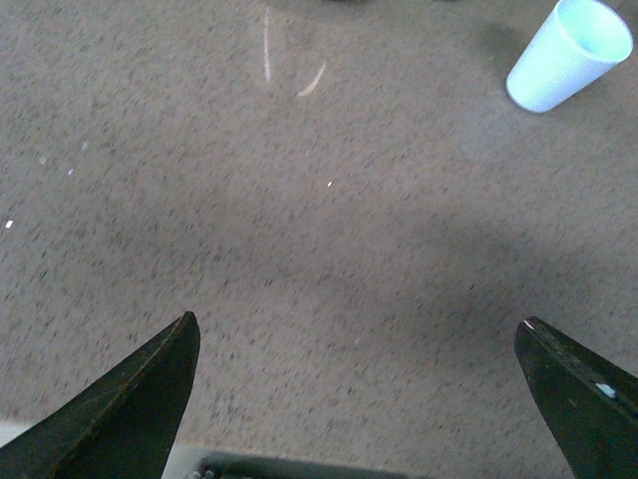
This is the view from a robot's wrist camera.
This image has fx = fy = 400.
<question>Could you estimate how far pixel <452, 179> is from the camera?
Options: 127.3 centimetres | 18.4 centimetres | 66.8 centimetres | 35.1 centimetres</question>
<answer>35.1 centimetres</answer>
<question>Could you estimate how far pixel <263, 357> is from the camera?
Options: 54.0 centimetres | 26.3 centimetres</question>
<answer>26.3 centimetres</answer>
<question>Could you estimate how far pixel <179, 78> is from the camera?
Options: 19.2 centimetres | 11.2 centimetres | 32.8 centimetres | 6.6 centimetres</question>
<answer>32.8 centimetres</answer>
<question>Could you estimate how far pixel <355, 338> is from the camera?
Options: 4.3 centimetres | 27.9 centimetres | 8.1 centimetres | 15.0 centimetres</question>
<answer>27.9 centimetres</answer>
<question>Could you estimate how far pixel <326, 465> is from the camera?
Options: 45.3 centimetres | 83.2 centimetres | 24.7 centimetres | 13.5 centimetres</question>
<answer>24.7 centimetres</answer>
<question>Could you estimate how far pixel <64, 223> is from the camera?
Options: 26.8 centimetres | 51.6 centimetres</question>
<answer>26.8 centimetres</answer>
